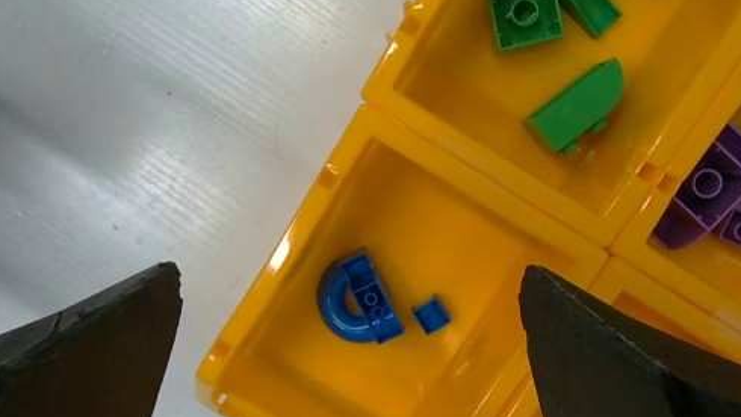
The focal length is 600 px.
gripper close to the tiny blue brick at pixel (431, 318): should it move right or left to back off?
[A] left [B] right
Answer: A
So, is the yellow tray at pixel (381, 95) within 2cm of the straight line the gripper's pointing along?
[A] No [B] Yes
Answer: A
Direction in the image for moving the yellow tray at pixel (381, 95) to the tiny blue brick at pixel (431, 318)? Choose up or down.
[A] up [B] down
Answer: B
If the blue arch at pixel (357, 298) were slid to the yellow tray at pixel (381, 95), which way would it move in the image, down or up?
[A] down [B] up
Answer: B
